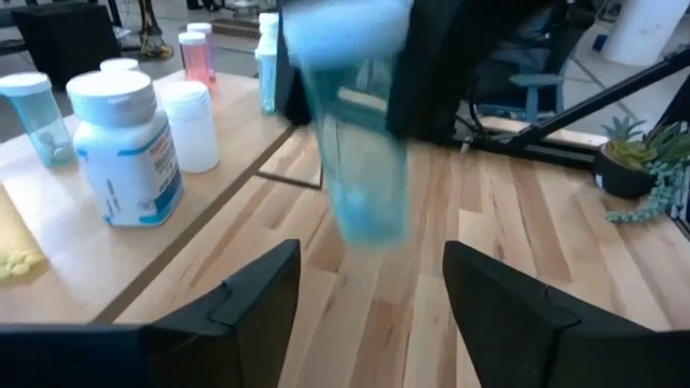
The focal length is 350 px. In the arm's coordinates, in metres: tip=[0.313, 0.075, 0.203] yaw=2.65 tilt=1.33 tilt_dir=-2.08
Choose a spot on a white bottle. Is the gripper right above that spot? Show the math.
White bottle: at (123, 139)
Spot straight below the gripper: below the picture
Gap right in the picture ≈ -0.127 m
Gap up in the picture ≈ 0.086 m
Picture right, in the arm's axes = (cos(yaw), sin(yaw)) = (cos(2.65), sin(2.65)) = (-0.882, 0.472)
Picture up, in the arm's axes = (-sin(yaw), cos(yaw)) = (-0.472, -0.882)
Move = gap right × picture right + gap up × picture up = -0.127 × (-0.882, 0.472) + 0.086 × (-0.472, -0.882) = (0.071, -0.136) m
Goal = tip + move = (0.313, 0.075) + (0.071, -0.136) = (0.384, -0.061) m
Distance to move = √(0.071² + (-0.136)²) = 0.153 m
Lined up (within 0.02 m)? 0.153 ≥ 0.02, so no
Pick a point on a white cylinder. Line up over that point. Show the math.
White cylinder: at (185, 96)
Spot straight below the gripper: below the picture
Gap right in the picture ≈ -0.121 m
Gap up in the picture ≈ 0.156 m
Picture right, in the arm's axes = (cos(yaw), sin(yaw)) = (cos(2.65), sin(2.65)) = (-0.882, 0.472)
Picture up, in the arm's axes = (-sin(yaw), cos(yaw)) = (-0.472, -0.882)
Move = gap right × picture right + gap up × picture up = -0.121 × (-0.882, 0.472) + 0.156 × (-0.472, -0.882) = (0.033, -0.195) m
Goal = tip + move = (0.313, 0.075) + (0.033, -0.195) = (0.346, -0.120) m
Distance to move = √(0.033² + (-0.195)²) = 0.198 m
Lined up to begin with (within 0.02 m)? 0.198 ≥ 0.02, so no
